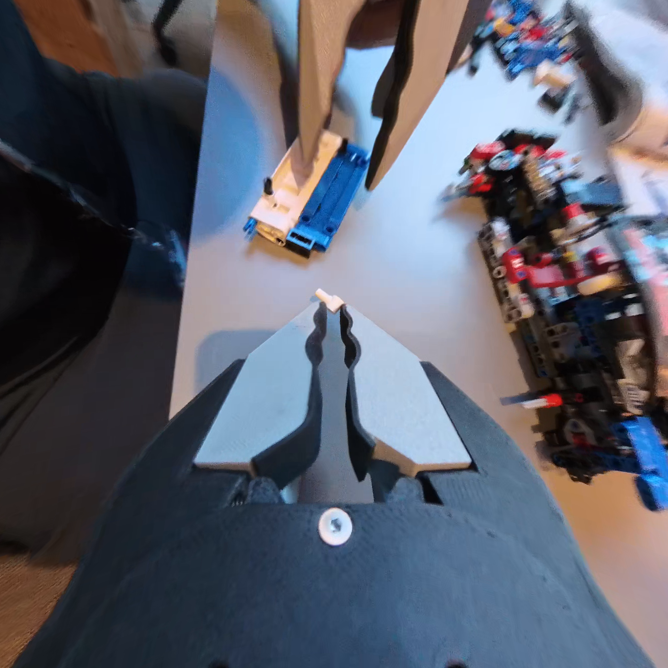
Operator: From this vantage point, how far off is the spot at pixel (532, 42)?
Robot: I'd estimate 11.7in.
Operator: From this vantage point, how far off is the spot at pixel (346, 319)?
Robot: I'd estimate 4.8in.
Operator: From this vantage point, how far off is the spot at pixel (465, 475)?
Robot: I'd estimate 2.5in.
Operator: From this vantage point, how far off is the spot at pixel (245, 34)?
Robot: I'd estimate 8.6in.
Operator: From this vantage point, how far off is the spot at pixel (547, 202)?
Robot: I'd estimate 7.2in.
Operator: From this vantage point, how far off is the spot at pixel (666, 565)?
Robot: I'd estimate 6.7in.
